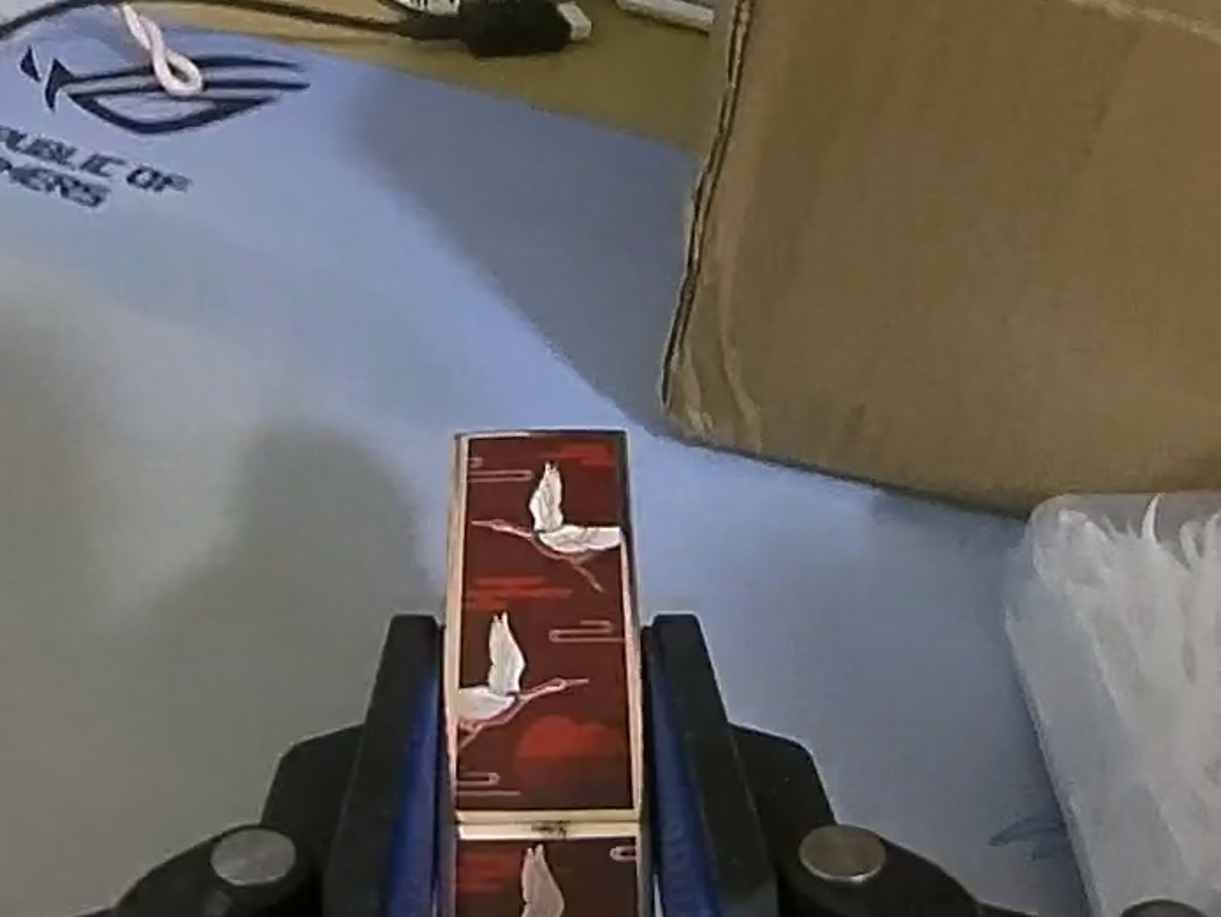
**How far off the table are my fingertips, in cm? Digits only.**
4.0

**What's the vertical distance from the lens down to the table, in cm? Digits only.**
15.4

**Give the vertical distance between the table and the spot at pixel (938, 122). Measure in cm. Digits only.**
8.4

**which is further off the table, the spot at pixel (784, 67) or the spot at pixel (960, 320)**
spot at pixel (784, 67)

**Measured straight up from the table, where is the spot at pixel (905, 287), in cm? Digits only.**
5.3

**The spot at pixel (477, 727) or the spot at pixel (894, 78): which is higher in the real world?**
spot at pixel (894, 78)

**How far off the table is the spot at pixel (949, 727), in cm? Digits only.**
0.0

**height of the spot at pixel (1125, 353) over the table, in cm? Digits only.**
5.2

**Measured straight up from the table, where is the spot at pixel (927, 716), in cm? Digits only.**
0.0

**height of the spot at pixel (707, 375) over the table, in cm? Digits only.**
2.2

